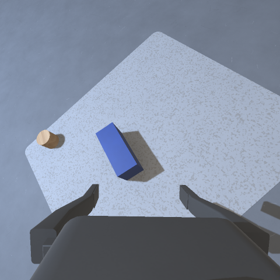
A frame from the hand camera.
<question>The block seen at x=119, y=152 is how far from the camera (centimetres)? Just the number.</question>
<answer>26.6</answer>
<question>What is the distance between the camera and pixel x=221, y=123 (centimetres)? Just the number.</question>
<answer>29.5</answer>
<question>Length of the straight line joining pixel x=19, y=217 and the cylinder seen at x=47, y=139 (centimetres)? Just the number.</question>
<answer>17.1</answer>
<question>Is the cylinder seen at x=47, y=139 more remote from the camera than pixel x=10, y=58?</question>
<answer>no</answer>
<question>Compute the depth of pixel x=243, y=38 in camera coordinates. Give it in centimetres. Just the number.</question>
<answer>34.2</answer>
